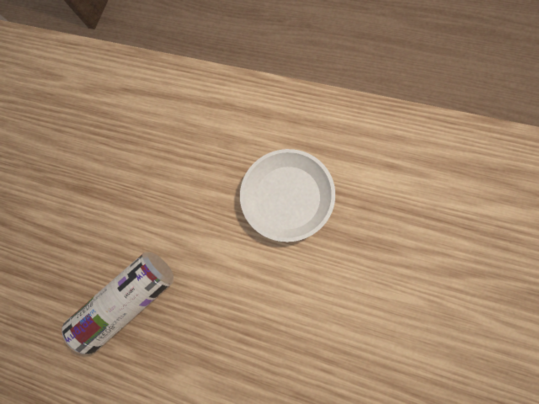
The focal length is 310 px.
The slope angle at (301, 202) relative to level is 0 degrees.
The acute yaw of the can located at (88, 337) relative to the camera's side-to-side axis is 42 degrees.
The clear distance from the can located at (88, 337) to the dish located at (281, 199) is 120 mm.
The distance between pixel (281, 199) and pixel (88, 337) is 287 mm.
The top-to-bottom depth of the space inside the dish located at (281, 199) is 19 mm.
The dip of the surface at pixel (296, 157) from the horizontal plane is 56 degrees.
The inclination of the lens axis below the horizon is 76 degrees.
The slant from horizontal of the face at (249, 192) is 54 degrees.
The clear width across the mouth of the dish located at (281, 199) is 114 mm.
